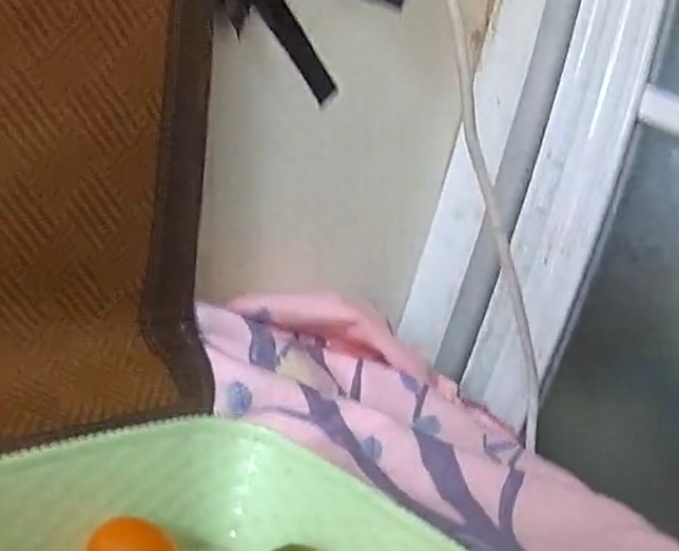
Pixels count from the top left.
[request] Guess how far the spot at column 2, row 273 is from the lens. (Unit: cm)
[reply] 35.1 cm.
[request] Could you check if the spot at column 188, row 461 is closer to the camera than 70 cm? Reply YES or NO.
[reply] YES.
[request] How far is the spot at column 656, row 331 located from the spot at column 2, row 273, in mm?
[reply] 440 mm.
